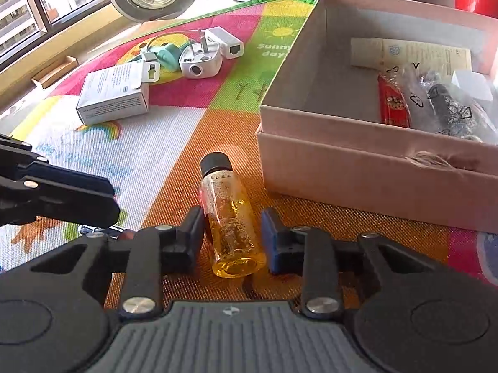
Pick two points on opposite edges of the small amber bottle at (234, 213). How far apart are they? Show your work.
Real span ≈ 2.0 cm
Edges: (207, 218), (253, 211)
Apparent span = √((253 - 207)² + (218 - 211)²) = 47 px
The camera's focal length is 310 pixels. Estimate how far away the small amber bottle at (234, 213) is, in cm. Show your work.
Depth = focal length · real span / apparent span = 310 · 2.0 / 47 = 13.2 cm
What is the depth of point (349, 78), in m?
0.27
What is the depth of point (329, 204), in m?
0.18
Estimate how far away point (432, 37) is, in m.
0.25
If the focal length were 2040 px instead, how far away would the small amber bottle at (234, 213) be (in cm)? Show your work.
Depth = focal length · real span / apparent span = 2040 · 2.0 / 47 = 86.8 cm
